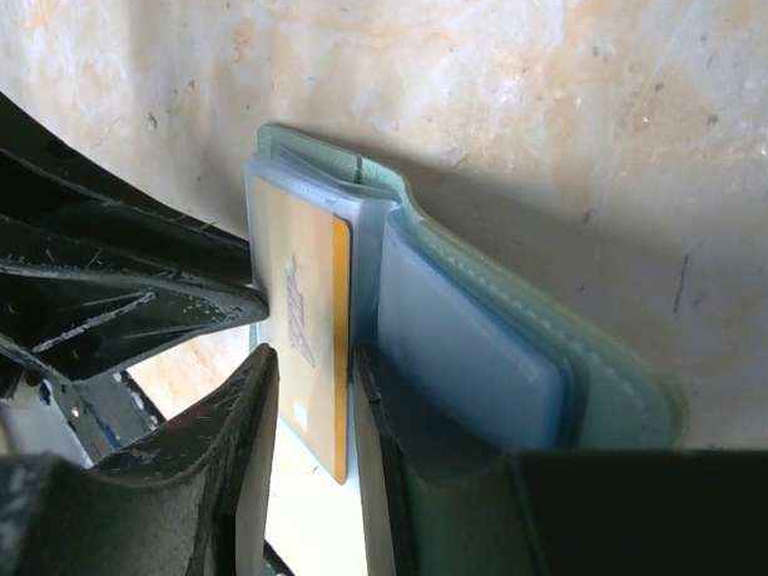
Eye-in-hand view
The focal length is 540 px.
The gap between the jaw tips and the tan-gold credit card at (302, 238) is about 1.3 in.
